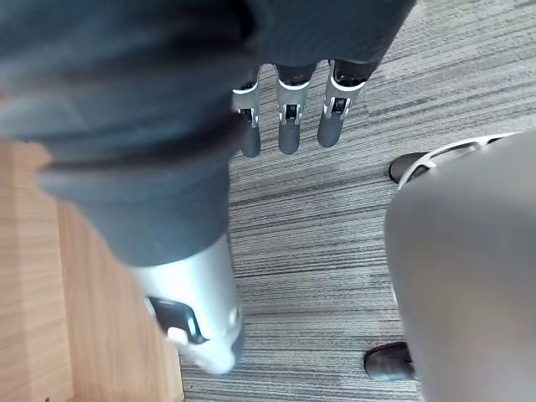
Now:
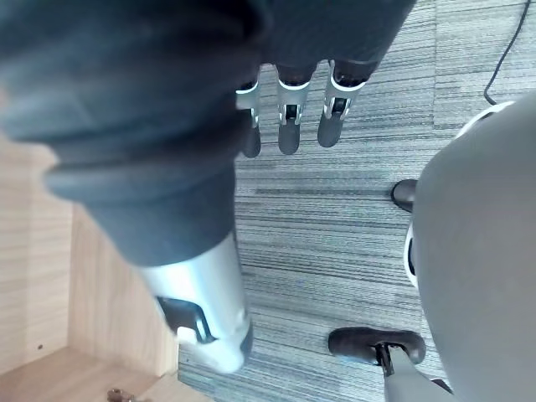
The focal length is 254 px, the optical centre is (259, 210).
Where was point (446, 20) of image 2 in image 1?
hidden
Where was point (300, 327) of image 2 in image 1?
[290, 328]
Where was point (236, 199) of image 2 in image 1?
hidden
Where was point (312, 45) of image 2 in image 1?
on the gripper
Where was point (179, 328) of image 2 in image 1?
on the gripper
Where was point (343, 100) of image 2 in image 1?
on the gripper
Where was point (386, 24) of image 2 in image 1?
on the gripper
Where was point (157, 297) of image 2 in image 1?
on the gripper
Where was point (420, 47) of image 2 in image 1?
hidden
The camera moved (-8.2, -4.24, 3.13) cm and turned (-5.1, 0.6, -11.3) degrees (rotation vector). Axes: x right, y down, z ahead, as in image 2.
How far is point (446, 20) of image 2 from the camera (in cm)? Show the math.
Same point in image 1: hidden, so can't triangulate
Estimated depth: about 52.6 cm
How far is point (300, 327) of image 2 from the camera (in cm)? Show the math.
Same point in image 1: (290, 328)
Lens distortion: small
Corrected for the turn = (290, 328) rotated by (5.1, -0.6, 11.3) degrees = (266, 305)
Shift in x = 266 - 300 = -34 px
Pixels from centre = 266 - 259 = 7 px
Depth = (focal length * move right - pixels from centre * move ahead) / shift = (254 * (-8.2) - 7 * 3.13) / (-34) = (-2082.8 - 21.91) / (-34) = -2104.71 / (-34) = 61.9 cm
